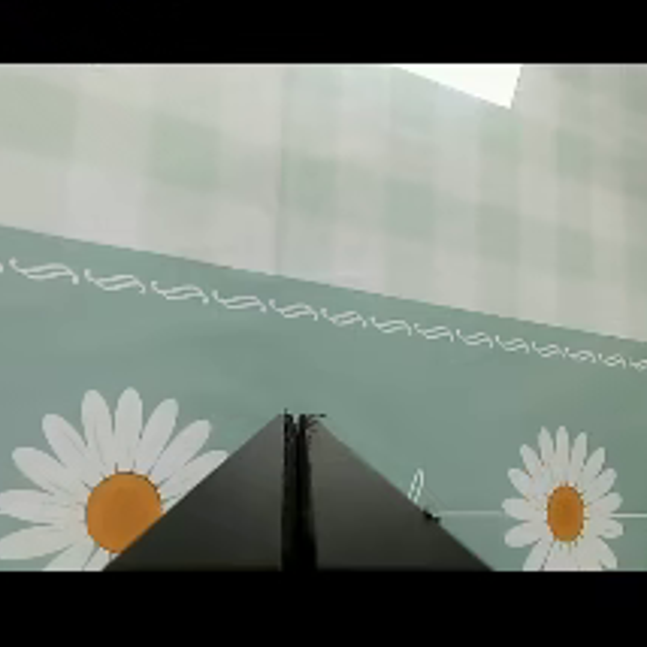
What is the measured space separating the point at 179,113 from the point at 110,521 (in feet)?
0.706

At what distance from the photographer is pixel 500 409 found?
0.483 m

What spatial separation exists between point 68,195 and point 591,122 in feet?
1.350

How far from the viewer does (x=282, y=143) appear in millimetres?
424

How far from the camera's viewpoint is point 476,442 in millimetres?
468

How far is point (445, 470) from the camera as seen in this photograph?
0.452 meters

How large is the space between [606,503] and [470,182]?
0.248 meters

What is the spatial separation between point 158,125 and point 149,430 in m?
0.161

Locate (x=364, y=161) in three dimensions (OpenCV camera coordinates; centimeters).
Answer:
(2.5, -10.1, 45.3)

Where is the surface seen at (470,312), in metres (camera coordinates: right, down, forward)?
(0.097, -0.007, 0.481)

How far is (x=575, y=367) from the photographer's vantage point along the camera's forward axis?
20.75 inches

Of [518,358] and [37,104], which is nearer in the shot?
[37,104]

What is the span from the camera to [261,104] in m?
0.419

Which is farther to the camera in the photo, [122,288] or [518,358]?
[518,358]

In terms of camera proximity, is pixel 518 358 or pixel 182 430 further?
pixel 518 358

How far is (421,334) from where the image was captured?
45.8 cm

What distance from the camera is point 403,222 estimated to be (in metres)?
0.463

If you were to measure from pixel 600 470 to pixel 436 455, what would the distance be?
15.1 cm

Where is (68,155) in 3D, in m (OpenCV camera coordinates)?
(-0.126, -0.083, 0.357)

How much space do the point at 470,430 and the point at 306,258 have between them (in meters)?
0.155

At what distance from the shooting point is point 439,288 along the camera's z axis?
470 mm
